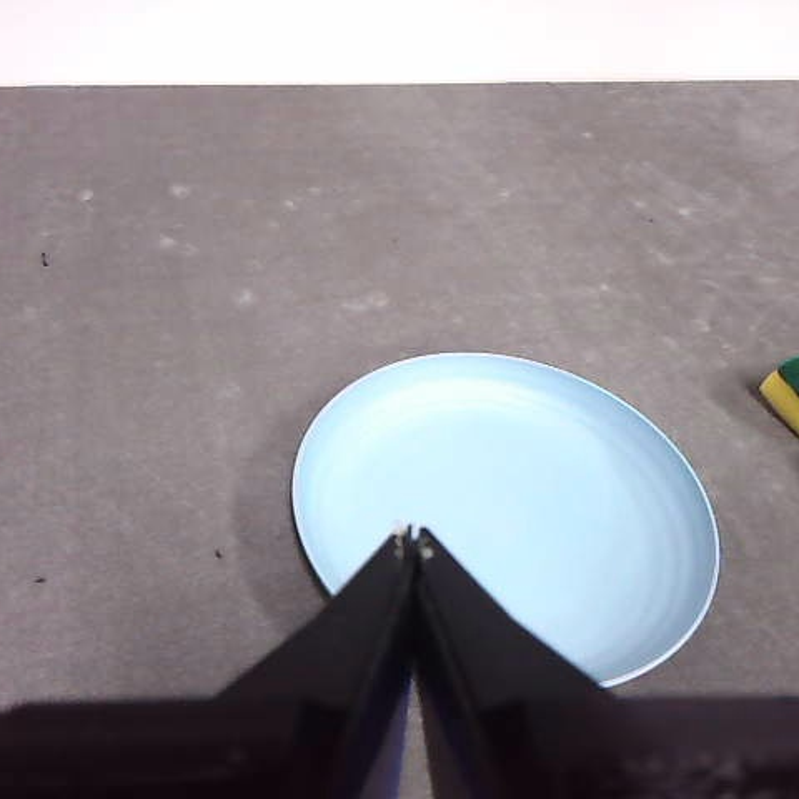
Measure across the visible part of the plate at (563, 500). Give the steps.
Actual span ≈ 20.2 cm
Opposite edges: (306, 432), (716, 573)
Span in the image = √((716 - 306)² + (573 - 432)²) = 434 px
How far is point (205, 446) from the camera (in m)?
0.392
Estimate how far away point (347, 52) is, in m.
0.746
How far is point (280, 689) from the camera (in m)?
0.080
